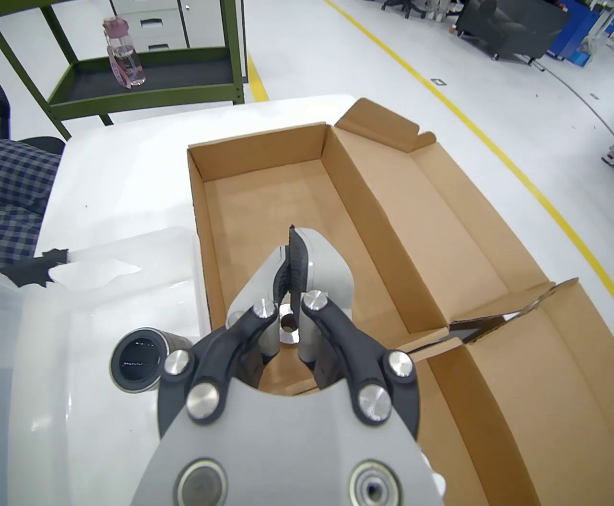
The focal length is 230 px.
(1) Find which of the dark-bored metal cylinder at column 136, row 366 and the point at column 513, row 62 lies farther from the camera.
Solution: the point at column 513, row 62
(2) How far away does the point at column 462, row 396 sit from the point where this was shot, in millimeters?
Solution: approximately 208 millimeters
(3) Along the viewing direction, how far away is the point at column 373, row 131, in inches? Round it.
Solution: approximately 15 inches
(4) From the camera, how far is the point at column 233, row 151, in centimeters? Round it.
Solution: approximately 33 centimeters
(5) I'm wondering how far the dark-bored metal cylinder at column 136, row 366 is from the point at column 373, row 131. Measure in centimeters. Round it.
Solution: approximately 43 centimeters
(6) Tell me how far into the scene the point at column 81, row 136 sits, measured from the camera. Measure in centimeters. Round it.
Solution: approximately 41 centimeters
